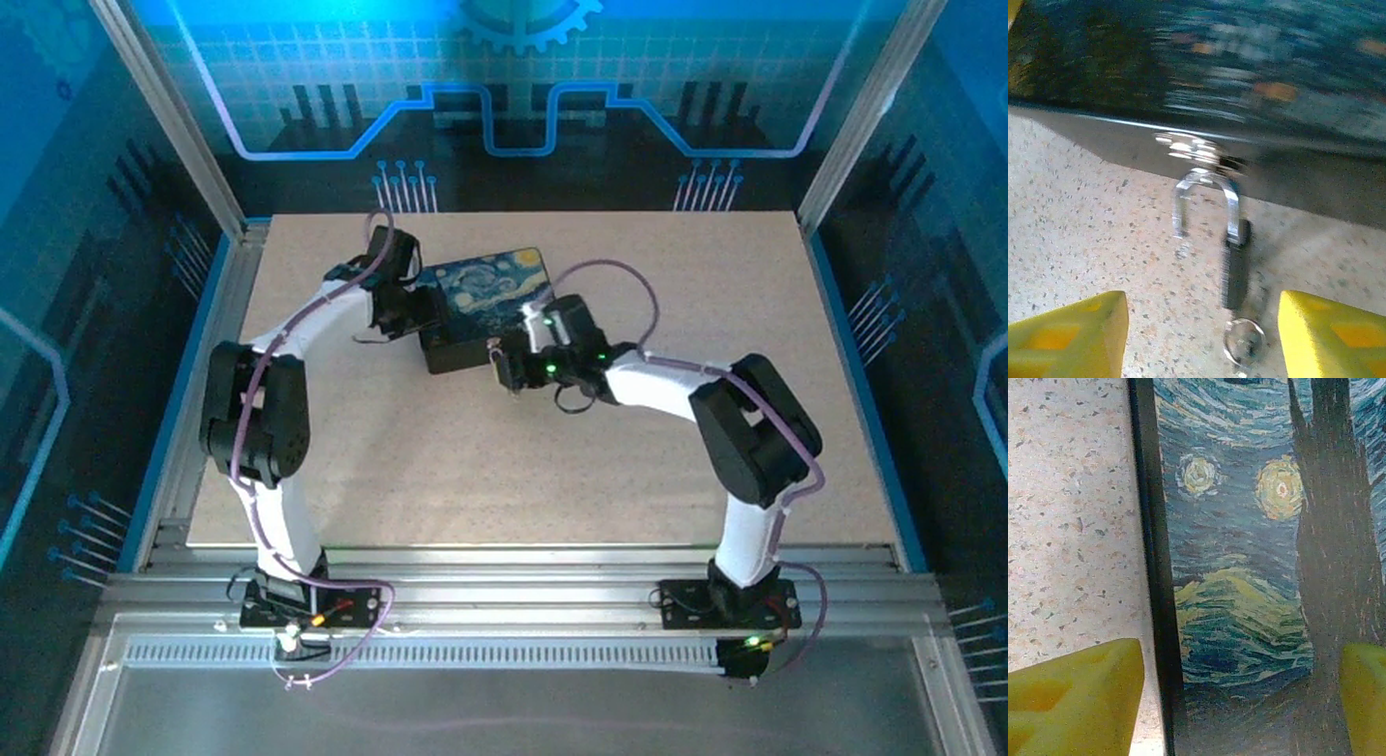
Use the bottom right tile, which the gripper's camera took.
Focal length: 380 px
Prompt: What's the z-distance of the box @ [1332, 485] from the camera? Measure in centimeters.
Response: 10.1 centimeters

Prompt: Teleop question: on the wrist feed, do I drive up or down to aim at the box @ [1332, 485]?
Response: up

